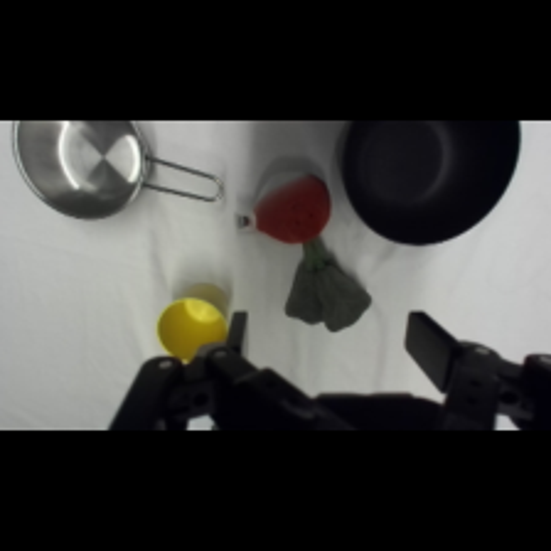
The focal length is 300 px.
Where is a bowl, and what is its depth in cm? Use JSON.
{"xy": [429, 178], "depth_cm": 35.7}
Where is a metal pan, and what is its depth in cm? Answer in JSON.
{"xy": [77, 166], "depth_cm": 34.3}
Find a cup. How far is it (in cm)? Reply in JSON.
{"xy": [190, 325], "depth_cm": 40.2}
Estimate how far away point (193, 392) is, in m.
0.098
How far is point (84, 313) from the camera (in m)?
0.403
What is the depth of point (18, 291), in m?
0.391
